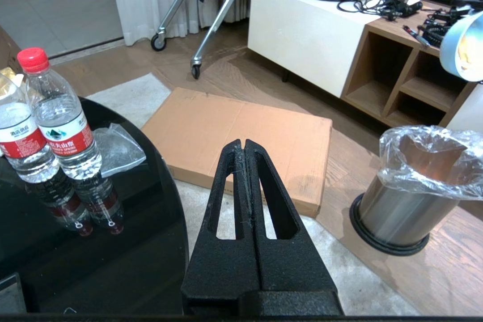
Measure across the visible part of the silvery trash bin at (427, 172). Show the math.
Actual size ≈ 36.7 cm
Edge pixels: (416, 252), (434, 126)
Size in the image = sqrt((434 - 416)^2 + (252 - 126)^2) = 127 px
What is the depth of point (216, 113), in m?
1.244
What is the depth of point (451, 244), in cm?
89.8
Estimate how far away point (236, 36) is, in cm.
201.3
